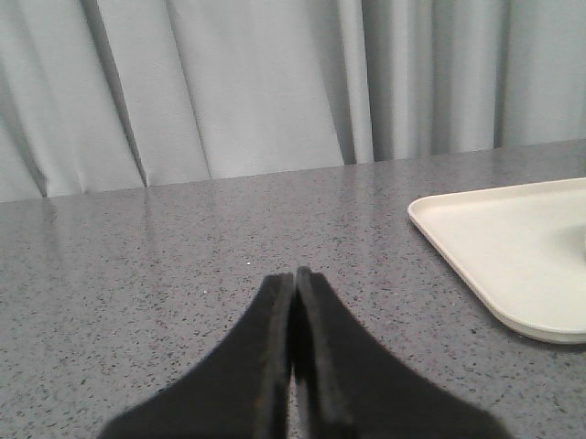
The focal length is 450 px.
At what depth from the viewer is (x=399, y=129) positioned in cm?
64.3

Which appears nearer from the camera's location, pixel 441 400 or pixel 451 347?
pixel 441 400

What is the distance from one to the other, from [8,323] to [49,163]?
346 mm

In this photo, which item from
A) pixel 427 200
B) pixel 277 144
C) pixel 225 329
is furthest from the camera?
pixel 277 144

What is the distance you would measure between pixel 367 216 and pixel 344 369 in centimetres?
37.9

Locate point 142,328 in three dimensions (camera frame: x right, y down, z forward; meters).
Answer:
(-0.100, 0.086, 0.299)

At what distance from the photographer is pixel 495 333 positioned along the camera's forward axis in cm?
25.6

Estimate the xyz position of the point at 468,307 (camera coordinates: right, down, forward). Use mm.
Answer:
(109, 68, 282)

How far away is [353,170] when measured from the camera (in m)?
0.603

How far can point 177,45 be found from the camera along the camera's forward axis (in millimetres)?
585

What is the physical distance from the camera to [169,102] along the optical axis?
1.925 feet

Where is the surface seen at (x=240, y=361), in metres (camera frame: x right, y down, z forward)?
(-0.009, 0.027, 0.074)

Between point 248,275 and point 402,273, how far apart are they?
118 mm

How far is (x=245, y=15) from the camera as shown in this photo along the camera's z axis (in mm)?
572

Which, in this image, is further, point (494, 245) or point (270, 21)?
point (270, 21)

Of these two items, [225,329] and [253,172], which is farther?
[253,172]

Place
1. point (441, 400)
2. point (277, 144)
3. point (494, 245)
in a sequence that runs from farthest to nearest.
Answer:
point (277, 144) > point (494, 245) > point (441, 400)

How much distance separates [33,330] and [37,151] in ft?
1.227

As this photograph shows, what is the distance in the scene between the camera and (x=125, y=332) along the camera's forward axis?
0.297m

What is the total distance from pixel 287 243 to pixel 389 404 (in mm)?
340

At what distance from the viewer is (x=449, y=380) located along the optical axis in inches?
8.90

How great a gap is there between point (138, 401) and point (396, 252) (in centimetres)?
21.7

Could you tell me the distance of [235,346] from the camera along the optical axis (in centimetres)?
7.9
